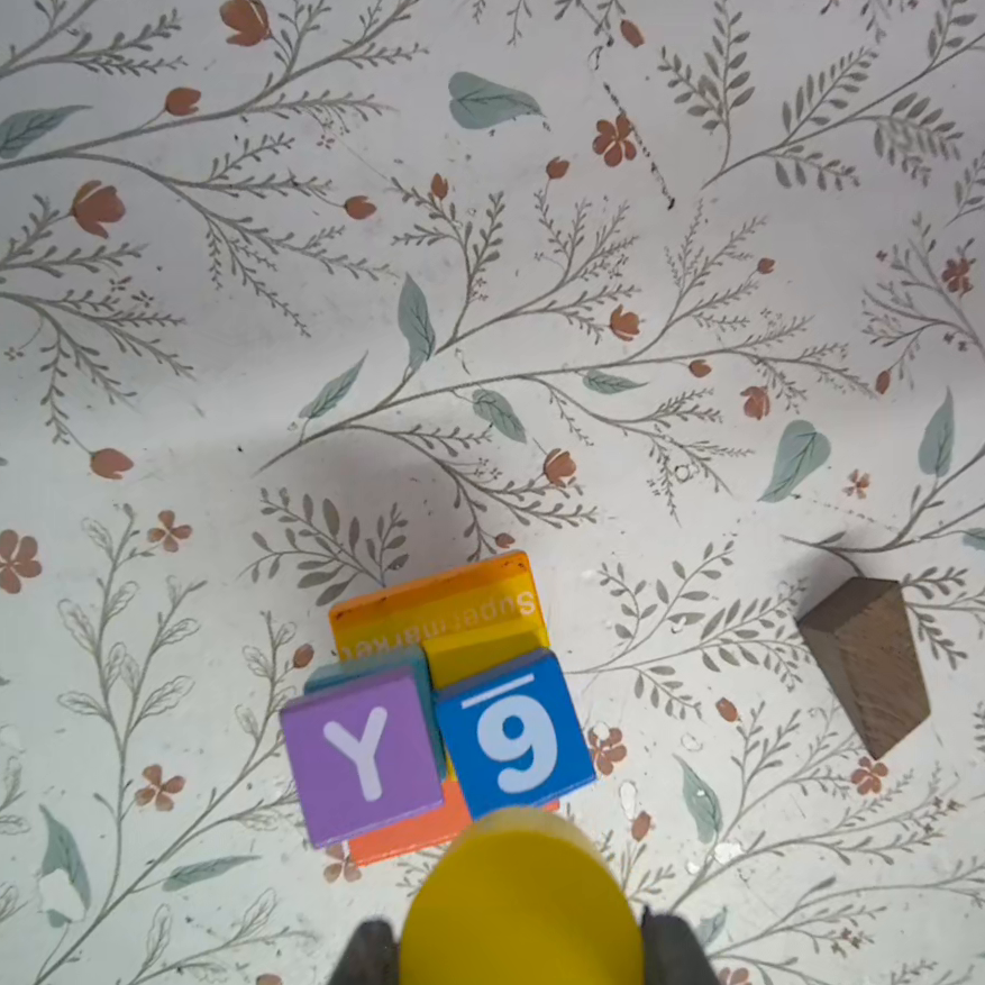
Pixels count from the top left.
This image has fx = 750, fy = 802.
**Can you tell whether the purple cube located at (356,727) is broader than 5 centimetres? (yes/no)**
No

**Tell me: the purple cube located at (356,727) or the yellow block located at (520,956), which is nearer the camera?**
The yellow block

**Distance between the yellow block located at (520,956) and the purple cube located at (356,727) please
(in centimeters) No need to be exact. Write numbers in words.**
Eight centimetres

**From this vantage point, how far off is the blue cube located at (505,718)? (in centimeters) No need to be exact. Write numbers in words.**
Seventeen centimetres

